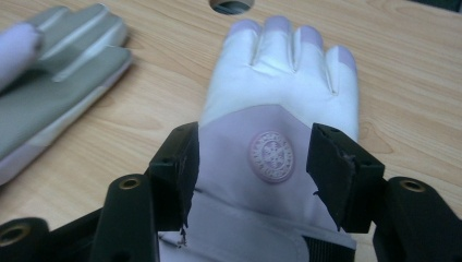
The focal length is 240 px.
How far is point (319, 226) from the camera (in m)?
0.120
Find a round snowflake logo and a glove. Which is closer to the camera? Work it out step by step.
Round snowflake logo: pixel (271, 152), depth ≈ 13.2 cm
Glove: pixel (72, 57), depth ≈ 19.3 cm
Depths: 13.2 < 19.3
Closer to the camera: round snowflake logo
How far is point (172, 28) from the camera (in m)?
0.239
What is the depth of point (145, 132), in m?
0.183
